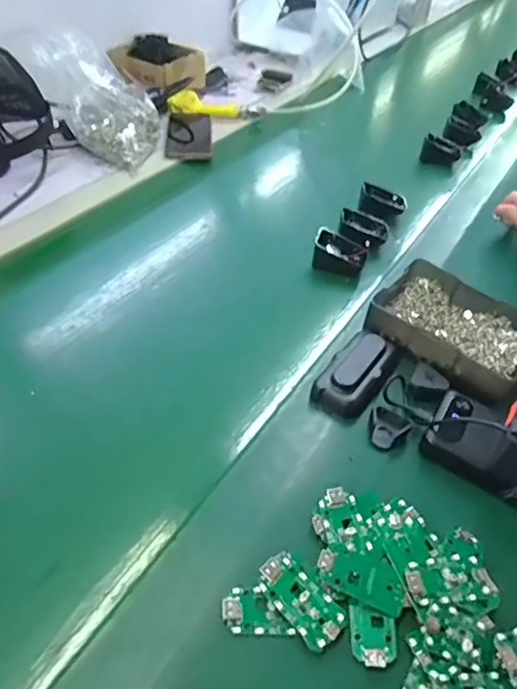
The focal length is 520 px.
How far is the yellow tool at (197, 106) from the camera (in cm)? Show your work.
Edges: (167, 100), (240, 109)
True span across the line of sight ≈ 13.7 cm
Span in the image = √((240 − 167)² + (109 − 100)²) = 74 px
Depth = focal length × true span / span in the image = 520 × 13.7 / 74 = 96.3 cm
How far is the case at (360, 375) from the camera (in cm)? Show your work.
Edges: (384, 339), (325, 412)
True span across the line of sight ≈ 9.3 cm
Span in the image = √((384 − 325)² + (412 − 339)²) = 94 px
Depth = focal length × true span / span in the image = 520 × 9.3 / 94 = 51.4 cm
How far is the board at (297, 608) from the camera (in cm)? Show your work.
Edges: (267, 560), (335, 640)
True span across the line of sight ≈ 7.3 cm
Span in the image = √((335 − 267)² + (640 − 560)²) = 105 px
Depth = focal length × true span / span in the image = 520 × 7.3 / 105 = 36.2 cm
